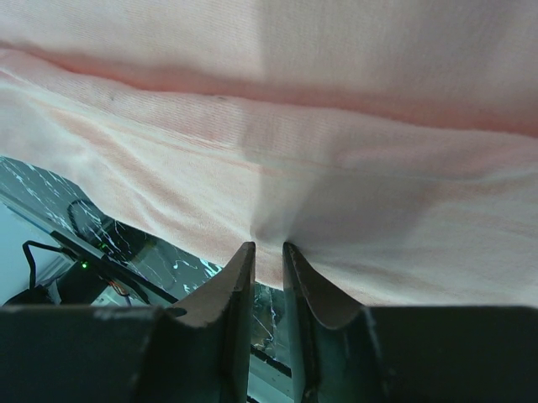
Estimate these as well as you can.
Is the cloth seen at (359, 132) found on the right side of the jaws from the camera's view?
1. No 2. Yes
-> 2
